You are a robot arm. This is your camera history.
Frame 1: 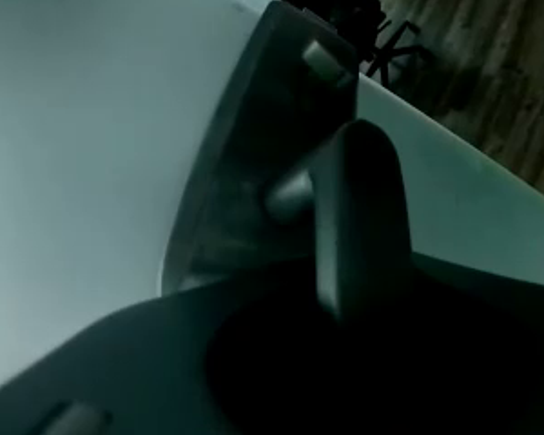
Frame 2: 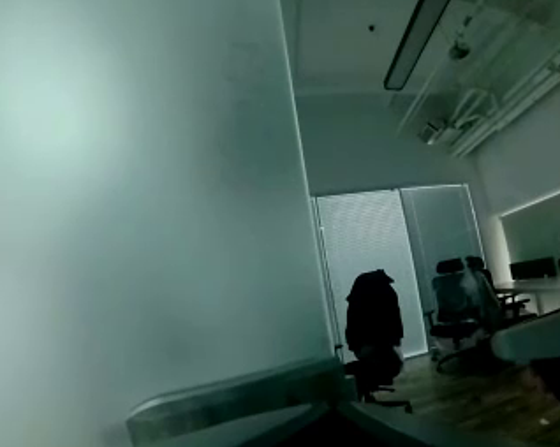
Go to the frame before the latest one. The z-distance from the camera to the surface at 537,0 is 54.8 cm.
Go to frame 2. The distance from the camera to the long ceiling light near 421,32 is 166.0 cm.
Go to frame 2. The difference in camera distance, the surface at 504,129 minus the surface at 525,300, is 88.3 cm.
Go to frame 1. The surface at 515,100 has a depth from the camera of 71.5 cm.
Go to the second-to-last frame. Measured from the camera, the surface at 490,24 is 80.2 cm away.
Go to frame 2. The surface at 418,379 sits 201.6 cm from the camera.
